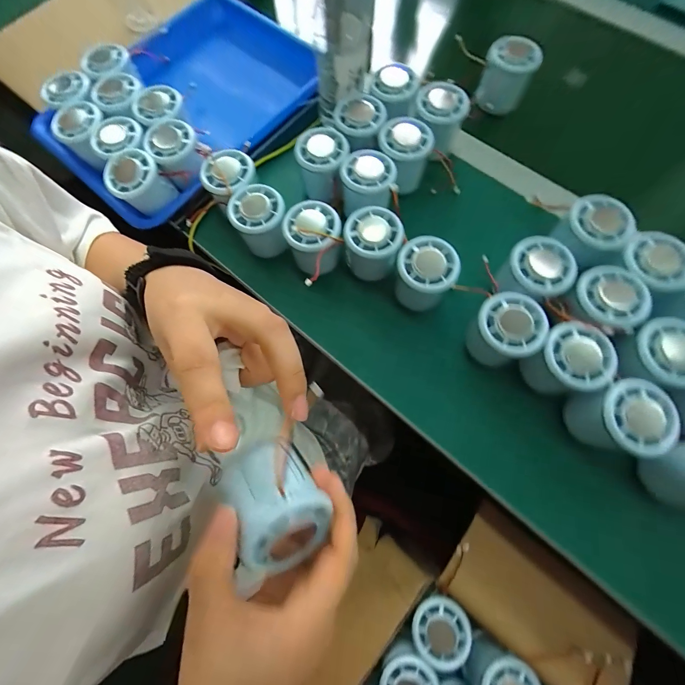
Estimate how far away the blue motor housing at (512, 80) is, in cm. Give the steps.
Edges: (526, 37), (484, 111)
True size ≈ 10.7 cm
Size in the image = √((526 - 484)² + (111 - 37)²) = 85 px
Focal length ≈ 330 px
Depth = focal length · true size / size in the image = 330 · 10.7 / 85 = 41.5 cm
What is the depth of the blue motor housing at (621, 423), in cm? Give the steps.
Edges: (564, 404), (680, 433)
True size ≈ 10.2 cm
Size in the image = √((680 - 564)² + (433 - 404)²) = 120 px
Depth = focal length · true size / size in the image = 330 · 10.2 / 120 = 28.0 cm
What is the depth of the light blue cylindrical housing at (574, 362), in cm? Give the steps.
Edges: (519, 362), (618, 361)
True size ≈ 9.1 cm
Size in the image = √((618 - 519)² + (362 - 361)²) = 99 px
Depth = focal length · true size / size in the image = 330 · 9.1 / 99 = 30.3 cm
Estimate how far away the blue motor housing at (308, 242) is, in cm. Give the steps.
Edges: (311, 200), (311, 275)
True size ≈ 7.9 cm
Size in the image = 275 - 200 = 75 px
Depth = focal length · true size / size in the image = 330 · 7.9 / 75 = 34.8 cm
